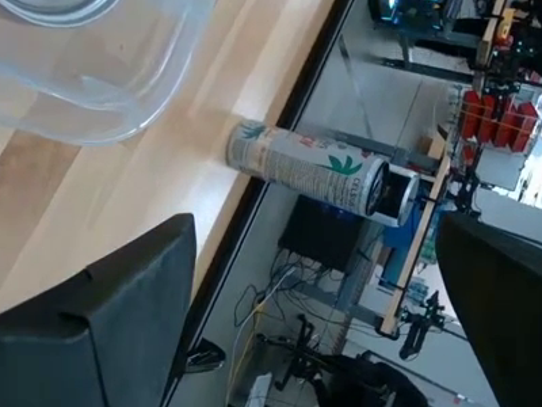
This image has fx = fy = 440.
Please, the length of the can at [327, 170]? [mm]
About 160 mm, I think.
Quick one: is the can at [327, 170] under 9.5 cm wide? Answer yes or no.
yes
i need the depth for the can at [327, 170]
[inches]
About 16.1 in.
